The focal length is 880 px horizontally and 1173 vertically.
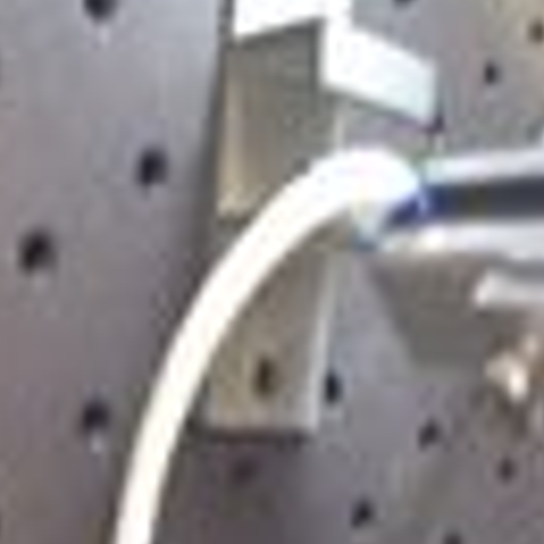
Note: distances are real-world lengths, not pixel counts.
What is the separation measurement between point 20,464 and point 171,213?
0.043m

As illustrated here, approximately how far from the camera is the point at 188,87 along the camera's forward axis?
0.518 feet

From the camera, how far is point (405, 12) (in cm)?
19.5

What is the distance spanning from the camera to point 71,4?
0.466 ft

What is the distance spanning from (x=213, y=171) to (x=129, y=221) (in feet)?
0.061

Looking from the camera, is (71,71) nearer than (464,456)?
Yes

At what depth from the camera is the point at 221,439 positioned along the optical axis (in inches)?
6.53

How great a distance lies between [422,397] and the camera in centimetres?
20.3

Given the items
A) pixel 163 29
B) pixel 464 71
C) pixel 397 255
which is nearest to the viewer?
pixel 397 255

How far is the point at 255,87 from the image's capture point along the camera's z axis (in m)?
0.160

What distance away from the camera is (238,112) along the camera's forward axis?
6.28 inches

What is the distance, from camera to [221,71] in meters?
0.162

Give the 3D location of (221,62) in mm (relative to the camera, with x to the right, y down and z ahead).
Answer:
(-9, -29, 162)

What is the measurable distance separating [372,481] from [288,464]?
2.6 cm

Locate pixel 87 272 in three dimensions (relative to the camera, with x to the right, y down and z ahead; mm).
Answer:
(-31, 0, 146)

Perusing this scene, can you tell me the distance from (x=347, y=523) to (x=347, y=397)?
2.1 cm

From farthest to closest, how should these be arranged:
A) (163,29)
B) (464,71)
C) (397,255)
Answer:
1. (464,71)
2. (163,29)
3. (397,255)

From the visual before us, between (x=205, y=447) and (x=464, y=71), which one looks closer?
(x=205, y=447)

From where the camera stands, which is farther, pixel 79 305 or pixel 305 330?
pixel 305 330

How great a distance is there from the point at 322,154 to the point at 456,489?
0.270ft

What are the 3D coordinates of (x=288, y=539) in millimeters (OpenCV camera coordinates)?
(4, 41, 177)

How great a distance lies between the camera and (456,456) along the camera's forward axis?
212mm
